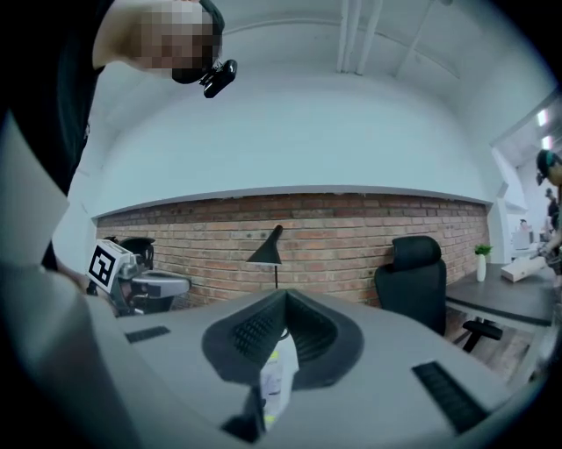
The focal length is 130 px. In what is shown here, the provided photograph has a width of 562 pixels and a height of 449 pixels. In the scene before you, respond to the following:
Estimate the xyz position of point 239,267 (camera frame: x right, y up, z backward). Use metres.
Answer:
(-0.265, -0.263, -0.733)

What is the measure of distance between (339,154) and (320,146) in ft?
0.37

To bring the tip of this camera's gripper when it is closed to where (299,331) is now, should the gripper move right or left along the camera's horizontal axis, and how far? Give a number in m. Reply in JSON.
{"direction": "right", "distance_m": 0.018}

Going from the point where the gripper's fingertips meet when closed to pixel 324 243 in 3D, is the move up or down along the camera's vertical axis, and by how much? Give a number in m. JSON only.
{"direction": "down", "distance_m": 0.061}

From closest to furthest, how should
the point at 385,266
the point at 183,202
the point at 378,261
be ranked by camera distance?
the point at 385,266
the point at 378,261
the point at 183,202

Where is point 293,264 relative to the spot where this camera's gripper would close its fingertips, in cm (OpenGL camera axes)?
(5.8, -17.6, -60.7)

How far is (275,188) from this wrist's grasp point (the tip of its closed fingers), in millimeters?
618

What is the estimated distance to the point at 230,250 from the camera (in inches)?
29.77

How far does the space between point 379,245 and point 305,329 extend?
2.707 feet

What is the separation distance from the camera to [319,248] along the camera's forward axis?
0.72m

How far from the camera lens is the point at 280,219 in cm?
76.5

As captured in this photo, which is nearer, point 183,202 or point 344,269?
point 344,269

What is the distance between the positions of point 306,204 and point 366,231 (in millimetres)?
395

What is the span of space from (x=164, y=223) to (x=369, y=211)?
57.92 inches

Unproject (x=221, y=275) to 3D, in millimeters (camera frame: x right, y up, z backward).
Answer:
(-382, -321, -733)

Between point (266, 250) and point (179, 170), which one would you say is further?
point (179, 170)

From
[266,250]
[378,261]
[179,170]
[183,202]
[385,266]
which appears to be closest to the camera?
[266,250]

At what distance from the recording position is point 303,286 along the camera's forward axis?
0.69 m

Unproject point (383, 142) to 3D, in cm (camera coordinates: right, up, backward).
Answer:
(63.3, 51.9, -65.7)

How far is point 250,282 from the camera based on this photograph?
2.338 feet

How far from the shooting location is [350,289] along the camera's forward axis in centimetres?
65.9

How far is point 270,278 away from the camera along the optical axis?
0.71m

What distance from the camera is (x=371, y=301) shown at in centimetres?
63.3

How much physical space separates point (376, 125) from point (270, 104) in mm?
769

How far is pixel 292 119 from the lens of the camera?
729 millimetres

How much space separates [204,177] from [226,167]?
157 mm
